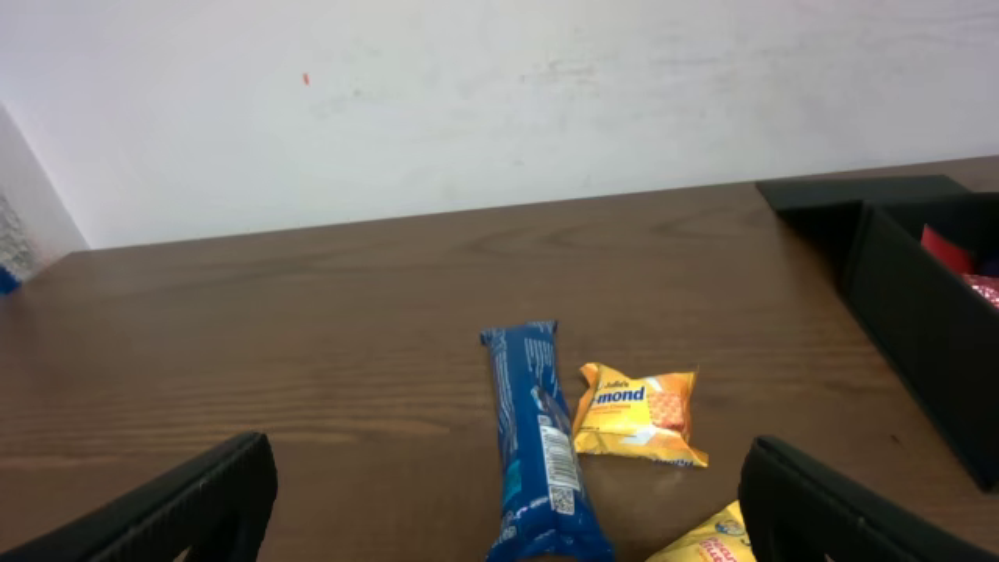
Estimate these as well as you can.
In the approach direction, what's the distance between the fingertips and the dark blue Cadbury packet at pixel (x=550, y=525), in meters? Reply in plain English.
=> Ignoring sideways offset, the dark blue Cadbury packet at pixel (x=550, y=525) is ahead of the fingertips along the tool axis by 0.082 m.
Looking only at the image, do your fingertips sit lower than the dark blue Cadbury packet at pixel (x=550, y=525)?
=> No.
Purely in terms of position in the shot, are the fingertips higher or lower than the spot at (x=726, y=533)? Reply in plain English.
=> The fingertips are higher in the shot.
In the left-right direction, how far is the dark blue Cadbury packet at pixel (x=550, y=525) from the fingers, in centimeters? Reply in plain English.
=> The lateral move that lines the hand up with the dark blue Cadbury packet at pixel (x=550, y=525) is 2.1 cm right.
